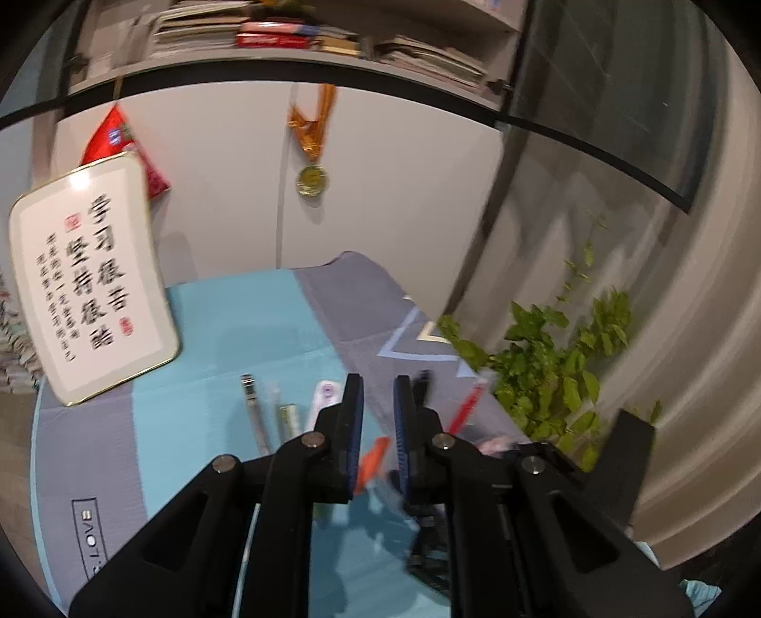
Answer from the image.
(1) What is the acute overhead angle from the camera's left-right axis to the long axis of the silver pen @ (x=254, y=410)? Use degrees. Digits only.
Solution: 63
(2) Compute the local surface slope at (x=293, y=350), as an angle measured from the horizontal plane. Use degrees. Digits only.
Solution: 0
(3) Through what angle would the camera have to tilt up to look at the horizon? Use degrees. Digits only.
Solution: 38
